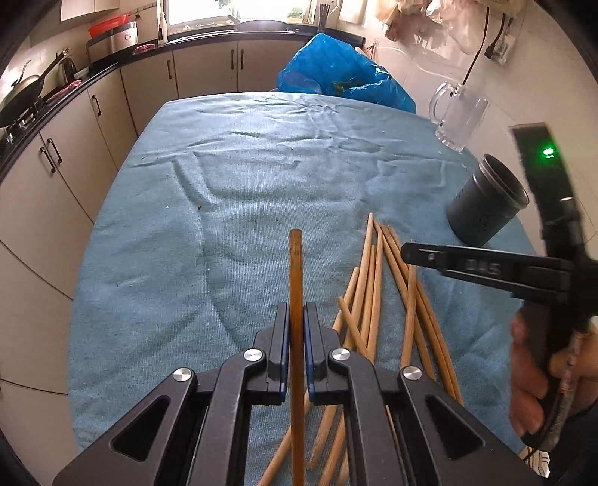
**Question:** Range to the spot at pixel x=377, y=286? Answer in a sentence.
**Answer:** The spot at pixel x=377, y=286 appears at a camera distance of 18.5 cm.

**Question:** The spot at pixel x=314, y=63 is further than the spot at pixel x=419, y=422 by how much? Answer in a sentence.
**Answer:** Along the depth axis, the spot at pixel x=314, y=63 lies beyond the spot at pixel x=419, y=422 by 47.4 cm.

**Question:** Give me the range from the camera to the spot at pixel x=320, y=387. Answer in a sentence.
**Answer:** In this image, the depth of the spot at pixel x=320, y=387 is roughly 6.7 cm.

**Question:** Which is farther from the spot the photo was taken from, the spot at pixel x=134, y=409 or the spot at pixel x=154, y=309? Answer in a sentence.
**Answer:** As for the spot at pixel x=134, y=409 and the spot at pixel x=154, y=309, the farther away is the spot at pixel x=154, y=309.

**Question:** How far does the spot at pixel x=110, y=303 lie from the point of view of this shot? Use a full sentence.
**Answer:** The distance between the camera and the spot at pixel x=110, y=303 comes out to 14.7 cm.

**Question:** How distant is the spot at pixel x=134, y=409 from the spot at pixel x=419, y=422? Answer in a sentence.
**Answer:** In the real scene, the spot at pixel x=419, y=422 and the spot at pixel x=134, y=409 are separated by 8.3 cm, point to point.

